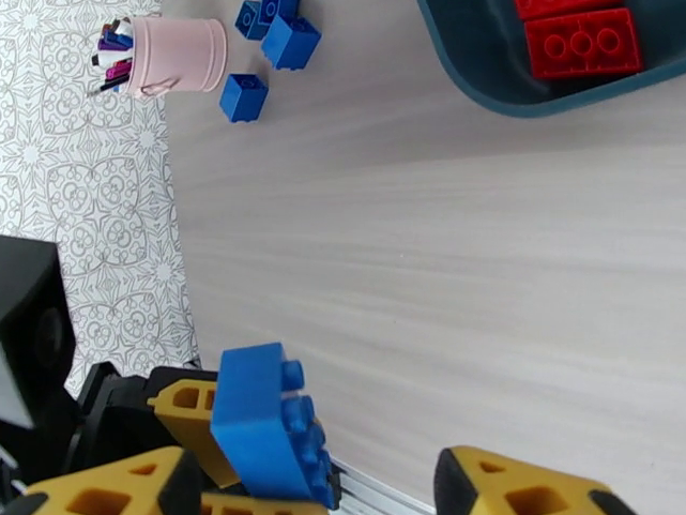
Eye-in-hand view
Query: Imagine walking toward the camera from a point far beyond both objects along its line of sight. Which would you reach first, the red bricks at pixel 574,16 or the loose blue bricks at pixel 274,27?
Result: the loose blue bricks
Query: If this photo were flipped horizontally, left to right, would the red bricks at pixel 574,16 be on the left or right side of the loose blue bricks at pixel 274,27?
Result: left
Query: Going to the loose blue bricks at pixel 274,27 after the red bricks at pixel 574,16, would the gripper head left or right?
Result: left
